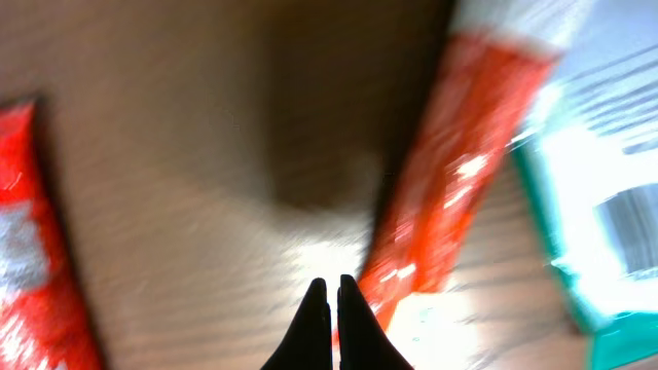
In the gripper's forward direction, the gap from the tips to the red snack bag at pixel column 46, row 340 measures 1.4 cm.
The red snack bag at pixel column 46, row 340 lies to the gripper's left.
